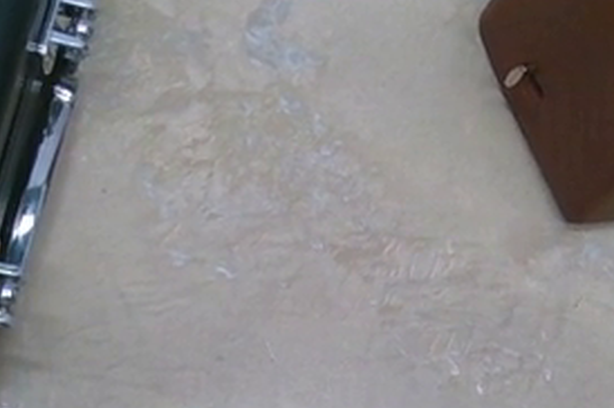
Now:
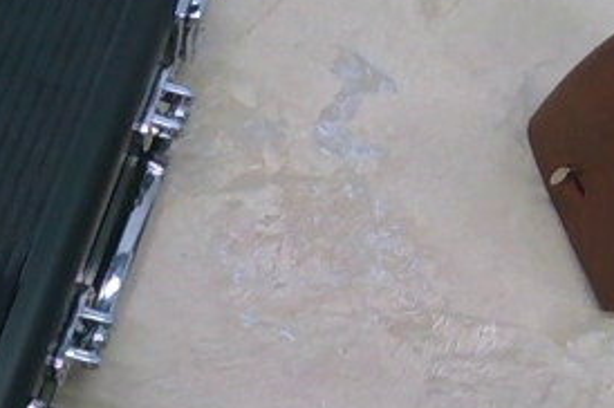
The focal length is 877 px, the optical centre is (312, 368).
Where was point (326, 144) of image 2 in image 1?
[256, 54]
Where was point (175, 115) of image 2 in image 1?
[77, 31]
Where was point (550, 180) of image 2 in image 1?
[505, 82]
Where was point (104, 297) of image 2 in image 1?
[15, 243]
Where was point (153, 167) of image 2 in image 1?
[60, 92]
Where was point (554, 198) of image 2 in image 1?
[511, 102]
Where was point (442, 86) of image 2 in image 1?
out of view
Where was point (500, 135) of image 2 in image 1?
[449, 34]
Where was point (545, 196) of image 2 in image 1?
[501, 100]
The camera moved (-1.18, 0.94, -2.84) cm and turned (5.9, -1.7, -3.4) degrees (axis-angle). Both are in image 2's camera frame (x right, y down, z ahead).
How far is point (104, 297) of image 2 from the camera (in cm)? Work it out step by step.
Match in image 1: (15, 243)
Lens distortion: small
Corrected for the turn = (15, 243) rotated by (-5.9, 1.7, 3.4) degrees = (52, 319)
Disparity in x = 52 - 104 = -52 px
Pixels from centre = 52 - 312 = -260 px
Depth = (focal length × move right - pixels from centre × move ahead) / disparity = (877 × (-1.18) - (-260) × (-2.84)) / (-52) = (-1034.86 - 738.4) / (-52) = -1773.26 / (-52) = 34.1 cm
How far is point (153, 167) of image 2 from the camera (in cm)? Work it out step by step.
Match in image 1: (60, 92)
Lens distortion: small
Corrected for the turn = (60, 92) rotated by (-5.9, 1.7, 3.4) degrees = (108, 177)
Disparity in x = 108 - 153 = -45 px
Pixels from centre = 108 - 312 = -204 px
Depth = (focal length × move right - pixels from centre × move ahead) / disparity = (877 × (-1.18) - (-204) × (-2.84)) / (-45) = (-1034.86 - 579.36) / (-45) = -1614.22 / (-45) = 35.9 cm
